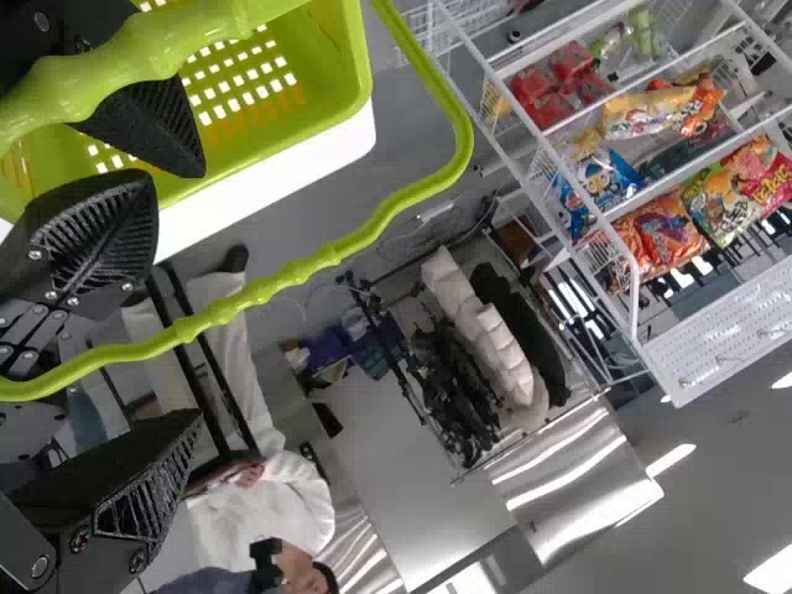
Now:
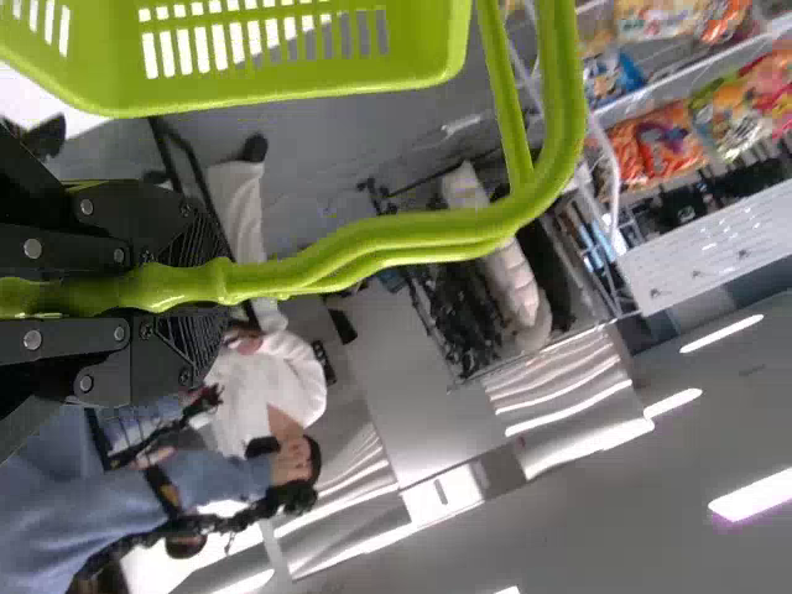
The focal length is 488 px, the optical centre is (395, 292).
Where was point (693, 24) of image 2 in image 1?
[673, 121]
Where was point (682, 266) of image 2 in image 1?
[705, 352]
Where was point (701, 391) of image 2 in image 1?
[694, 445]
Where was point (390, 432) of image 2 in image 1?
[387, 528]
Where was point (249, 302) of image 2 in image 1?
[245, 425]
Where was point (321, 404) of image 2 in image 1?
[330, 526]
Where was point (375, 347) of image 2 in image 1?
[363, 437]
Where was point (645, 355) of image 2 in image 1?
[628, 408]
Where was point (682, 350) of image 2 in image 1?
[664, 401]
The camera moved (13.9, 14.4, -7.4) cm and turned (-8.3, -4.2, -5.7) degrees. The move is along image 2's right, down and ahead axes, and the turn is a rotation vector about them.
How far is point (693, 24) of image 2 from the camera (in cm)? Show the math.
Same point in image 1: (673, 121)
Lens distortion: small
With the camera's turn undone = (673, 121) rotated by (8.3, 4.2, 5.7) degrees = (764, 60)
Parallax in x = 764 - 693 = 71 px
Pixels from centre = 764 - 395 = 369 px
Depth = (focal length * move right - pixels from centre * move ahead) / parallax = (488 * 13.9 - 369 * (-7.4)) / 71 = (6783.2 - (-2730.6)) / 71 = 9513.8 / 71 = 134.0 cm
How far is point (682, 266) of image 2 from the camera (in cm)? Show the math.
Same point in image 1: (705, 352)
Lens distortion: small
With the camera's turn undone = (705, 352) rotated by (8.3, 4.2, 5.7) degrees = (749, 316)
Parallax in x = 749 - 682 = 67 px
Pixels from centre = 749 - 395 = 354 px
Depth = (focal length * move right - pixels from centre * move ahead) / parallax = (488 * 13.9 - 354 * (-7.4)) / 67 = (6783.2 - (-2619.6)) / 67 = 9402.8 / 67 = 140.3 cm
